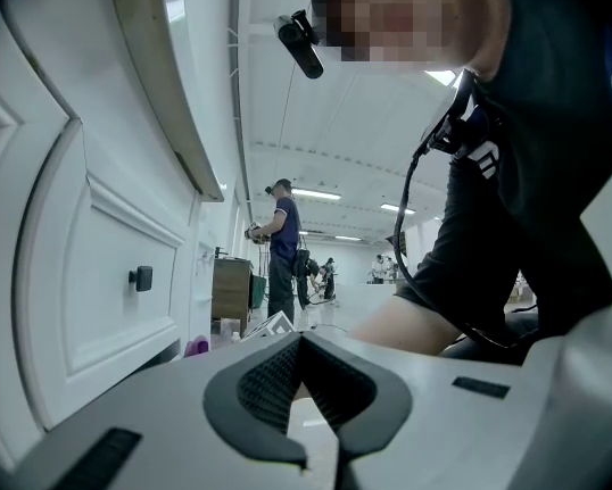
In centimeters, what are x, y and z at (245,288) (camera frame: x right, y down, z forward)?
(-56.0, 39.8, 149.4)

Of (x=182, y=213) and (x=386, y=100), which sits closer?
(x=182, y=213)

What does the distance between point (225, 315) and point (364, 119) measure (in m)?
3.163

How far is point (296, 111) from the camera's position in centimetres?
217.9

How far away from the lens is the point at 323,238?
17.401ft

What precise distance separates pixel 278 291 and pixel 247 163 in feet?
8.637

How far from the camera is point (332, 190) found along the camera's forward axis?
14.021ft

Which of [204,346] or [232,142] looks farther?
[232,142]

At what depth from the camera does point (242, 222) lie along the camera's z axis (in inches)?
187.22

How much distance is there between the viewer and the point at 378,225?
5.371 m

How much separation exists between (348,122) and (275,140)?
49.78 inches

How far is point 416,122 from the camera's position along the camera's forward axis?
210.7 cm

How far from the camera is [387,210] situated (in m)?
5.042

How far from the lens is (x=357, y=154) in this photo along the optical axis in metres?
3.007

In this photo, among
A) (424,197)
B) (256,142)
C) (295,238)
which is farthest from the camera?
(424,197)

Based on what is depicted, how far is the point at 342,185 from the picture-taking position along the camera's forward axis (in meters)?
4.048

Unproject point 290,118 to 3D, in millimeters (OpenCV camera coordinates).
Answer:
(-225, -1949, 2300)

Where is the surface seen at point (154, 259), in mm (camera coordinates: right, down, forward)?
(-216, 20, 195)

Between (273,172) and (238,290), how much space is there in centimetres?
295.6

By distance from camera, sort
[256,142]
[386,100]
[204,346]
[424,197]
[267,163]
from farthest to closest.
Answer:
[424,197], [267,163], [256,142], [386,100], [204,346]

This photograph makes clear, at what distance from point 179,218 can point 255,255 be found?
17.306 ft

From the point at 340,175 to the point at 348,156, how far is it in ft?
1.962

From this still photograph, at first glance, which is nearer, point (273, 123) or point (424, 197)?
point (273, 123)
